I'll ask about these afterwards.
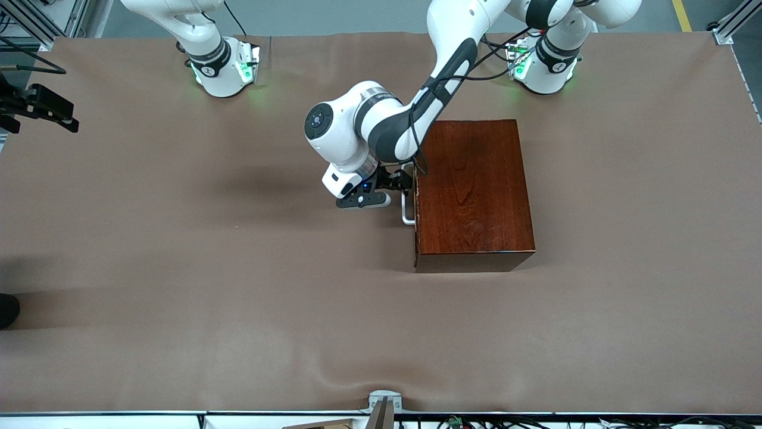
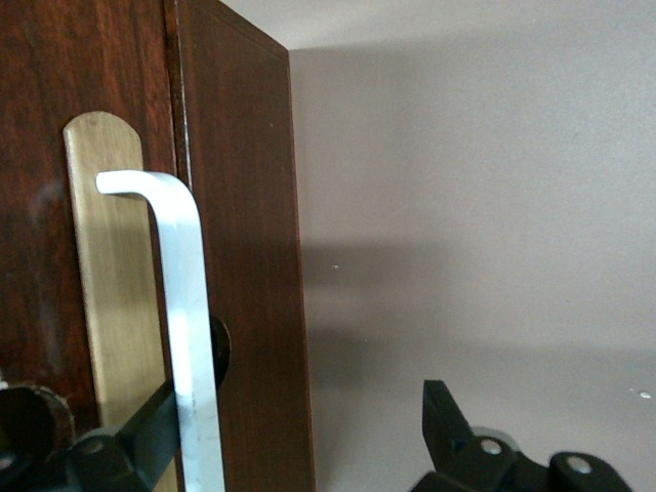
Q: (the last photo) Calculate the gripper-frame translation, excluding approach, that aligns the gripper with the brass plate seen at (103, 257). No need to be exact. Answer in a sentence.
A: The offset is 67 mm to the left and 62 mm up.
